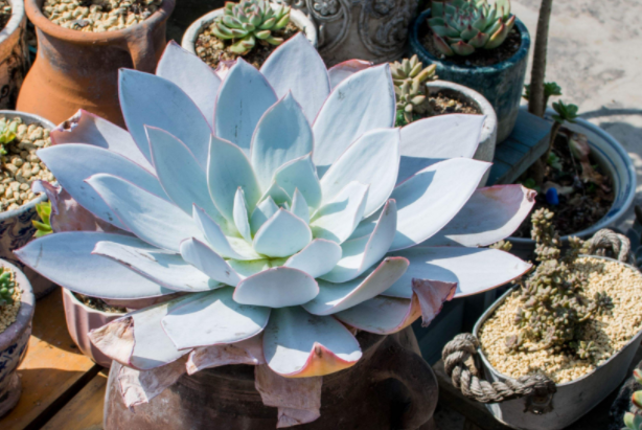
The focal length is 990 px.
Give the 3D distance separating the surface at column 303, row 315 and the blue glazed pot at column 485, row 76. Use centimetres. A rough figure will do. Digits only.

43

At what distance from the camera does the rope coil at column 482, row 387 appear? Use centimetres. A rough figure will do. Digits only.

63

Relative to the camera, is the surface at column 522, row 314 farther off than the blue glazed pot at column 485, row 76? Yes or no?

No.

Give me the depth of the weathered ceramic pot at column 219, row 13. Use centimetres. A rough figure will do. Digits only.

85

What distance is the surface at column 182, row 186 from the camera at? Use centimetres. A rough figure will do. Digits only.

49

distance camera the surface at column 94, row 12
Use centimetres. A rough figure will do. Digits only.

80

how far is the rope coil at column 482, row 387 from the weathered ceramic pot at column 219, row 13 in real life
Use centimetres. A rough figure will do. Digits only.

41

